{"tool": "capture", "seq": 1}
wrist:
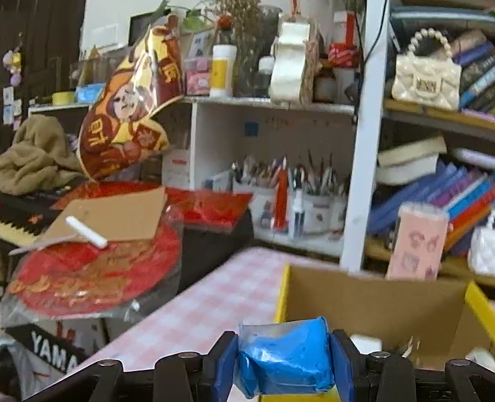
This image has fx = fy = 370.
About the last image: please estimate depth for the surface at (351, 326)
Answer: 42.2 centimeters
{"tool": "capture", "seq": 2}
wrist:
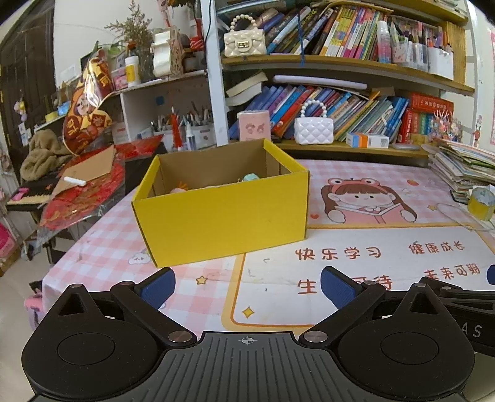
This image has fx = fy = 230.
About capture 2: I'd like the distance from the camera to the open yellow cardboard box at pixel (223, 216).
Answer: 30.0 centimeters
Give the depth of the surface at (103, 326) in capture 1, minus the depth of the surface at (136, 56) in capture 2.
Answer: -14.8 centimeters
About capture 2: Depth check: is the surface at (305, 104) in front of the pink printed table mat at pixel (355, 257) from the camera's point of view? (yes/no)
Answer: No
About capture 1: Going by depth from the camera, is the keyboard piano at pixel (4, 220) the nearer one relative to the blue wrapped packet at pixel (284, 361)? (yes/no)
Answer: No
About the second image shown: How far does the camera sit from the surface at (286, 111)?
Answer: 70.9 centimeters
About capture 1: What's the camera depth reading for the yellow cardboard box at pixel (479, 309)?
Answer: 34.6 centimeters
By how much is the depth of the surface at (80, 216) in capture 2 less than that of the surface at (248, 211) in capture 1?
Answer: 30.8 centimeters
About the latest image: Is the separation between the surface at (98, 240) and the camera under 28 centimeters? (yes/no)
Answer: No
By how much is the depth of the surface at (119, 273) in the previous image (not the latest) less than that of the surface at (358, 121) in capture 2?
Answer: 9.4 centimeters
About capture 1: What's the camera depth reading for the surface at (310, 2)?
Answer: 81.6 centimeters
